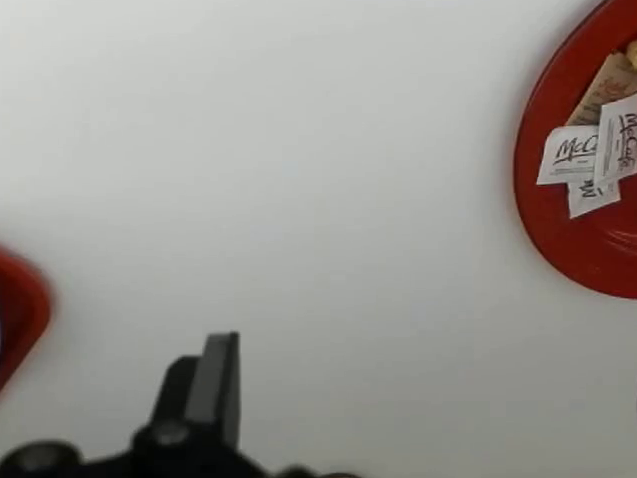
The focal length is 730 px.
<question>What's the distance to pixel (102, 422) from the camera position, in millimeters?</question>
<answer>653 millimeters</answer>
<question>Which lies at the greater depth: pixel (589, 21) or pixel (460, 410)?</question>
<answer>pixel (460, 410)</answer>
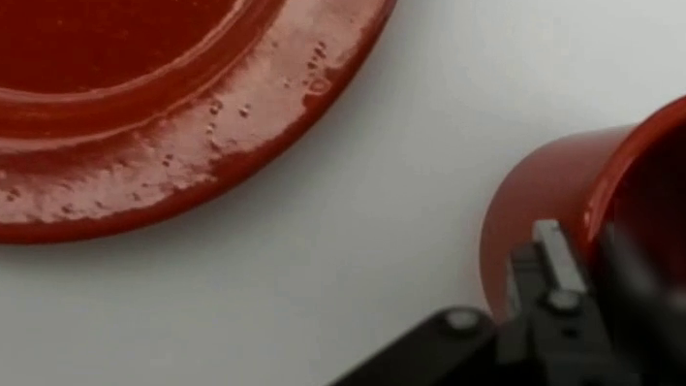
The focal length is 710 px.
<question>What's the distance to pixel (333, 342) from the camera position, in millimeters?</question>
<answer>267 millimeters</answer>
